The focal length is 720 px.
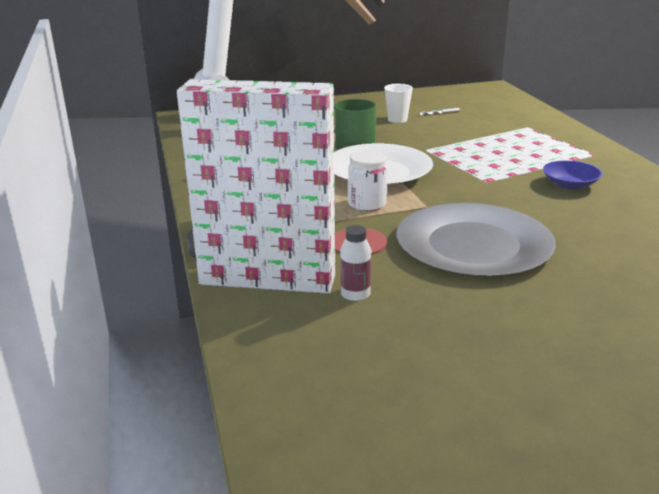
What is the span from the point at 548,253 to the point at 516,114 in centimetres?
75.4

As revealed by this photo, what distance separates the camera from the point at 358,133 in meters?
1.552

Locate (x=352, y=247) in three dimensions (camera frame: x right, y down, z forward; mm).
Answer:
(32, 1, 1019)

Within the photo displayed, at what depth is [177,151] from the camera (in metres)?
1.603

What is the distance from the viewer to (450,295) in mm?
1064

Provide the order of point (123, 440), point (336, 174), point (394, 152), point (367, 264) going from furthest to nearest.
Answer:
point (123, 440), point (394, 152), point (336, 174), point (367, 264)

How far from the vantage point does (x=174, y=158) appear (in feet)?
5.144

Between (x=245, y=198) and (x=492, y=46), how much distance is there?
1301 millimetres

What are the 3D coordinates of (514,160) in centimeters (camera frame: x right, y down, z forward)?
(39.4, -18.5, 153.4)

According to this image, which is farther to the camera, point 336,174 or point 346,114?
point 346,114

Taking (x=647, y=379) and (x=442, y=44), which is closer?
(x=647, y=379)

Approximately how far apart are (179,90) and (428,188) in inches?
23.83

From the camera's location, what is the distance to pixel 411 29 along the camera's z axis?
197.7 centimetres

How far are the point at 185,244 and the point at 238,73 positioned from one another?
32.57 inches

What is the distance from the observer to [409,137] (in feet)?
5.462

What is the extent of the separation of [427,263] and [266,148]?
0.319 meters

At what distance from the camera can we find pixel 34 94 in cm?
130.8

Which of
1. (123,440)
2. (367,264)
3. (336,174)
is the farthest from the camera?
(123,440)

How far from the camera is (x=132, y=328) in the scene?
2.161 metres

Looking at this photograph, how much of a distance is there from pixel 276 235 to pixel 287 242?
1.8 cm

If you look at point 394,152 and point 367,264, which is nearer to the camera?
point 367,264

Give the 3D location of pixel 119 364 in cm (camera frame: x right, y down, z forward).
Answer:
(-58.6, 32.7, 200.6)

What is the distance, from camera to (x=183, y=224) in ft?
4.208
